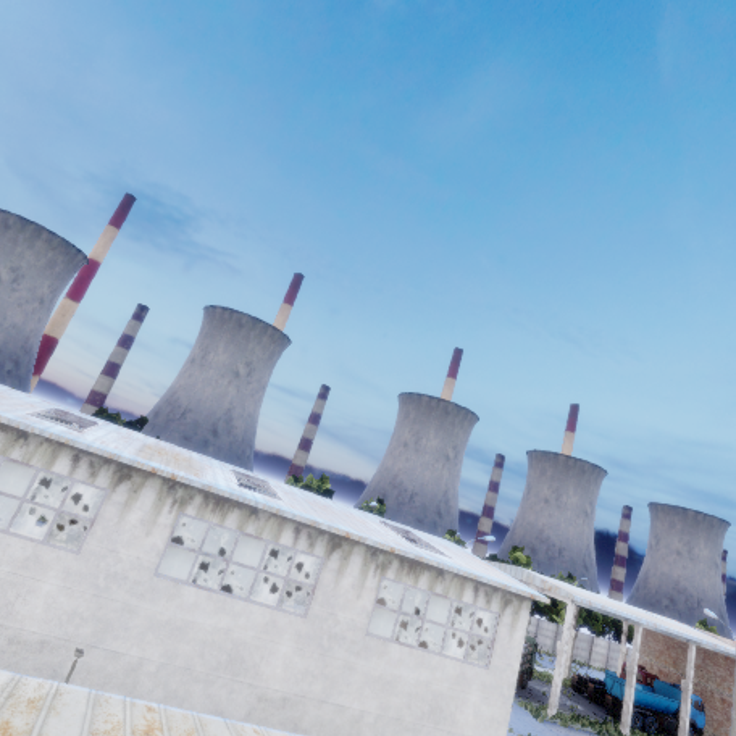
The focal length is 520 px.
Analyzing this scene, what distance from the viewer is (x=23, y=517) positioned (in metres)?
43.4

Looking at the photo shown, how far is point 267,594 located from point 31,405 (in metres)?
20.2

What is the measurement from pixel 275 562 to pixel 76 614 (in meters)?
19.0

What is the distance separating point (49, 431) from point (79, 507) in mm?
17121

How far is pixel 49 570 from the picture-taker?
16.8 m

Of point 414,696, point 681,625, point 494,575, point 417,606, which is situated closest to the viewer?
point 414,696

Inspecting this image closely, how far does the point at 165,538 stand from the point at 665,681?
52.1m

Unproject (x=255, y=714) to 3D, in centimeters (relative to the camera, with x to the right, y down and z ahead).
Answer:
(-379, 1154, 1857)

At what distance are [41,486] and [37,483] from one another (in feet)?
0.86

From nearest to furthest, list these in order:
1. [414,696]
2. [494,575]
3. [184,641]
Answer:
[184,641]
[414,696]
[494,575]

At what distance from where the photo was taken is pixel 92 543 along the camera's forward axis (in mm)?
17329

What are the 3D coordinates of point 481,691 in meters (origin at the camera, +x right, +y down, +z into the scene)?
(4.45, 12.59, 21.67)

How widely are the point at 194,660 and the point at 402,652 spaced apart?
24.9 feet

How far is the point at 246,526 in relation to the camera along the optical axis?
753 inches

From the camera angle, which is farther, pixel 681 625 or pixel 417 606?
pixel 681 625

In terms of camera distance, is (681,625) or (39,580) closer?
(39,580)

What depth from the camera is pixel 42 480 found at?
30.8 m

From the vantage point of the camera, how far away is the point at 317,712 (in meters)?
19.3

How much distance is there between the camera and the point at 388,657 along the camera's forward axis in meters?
20.5

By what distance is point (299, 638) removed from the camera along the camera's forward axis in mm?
19363

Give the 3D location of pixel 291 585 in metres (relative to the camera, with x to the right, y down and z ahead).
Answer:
(-5.04, 14.03, 35.28)

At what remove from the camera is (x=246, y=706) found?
18471mm

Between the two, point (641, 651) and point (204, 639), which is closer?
point (204, 639)
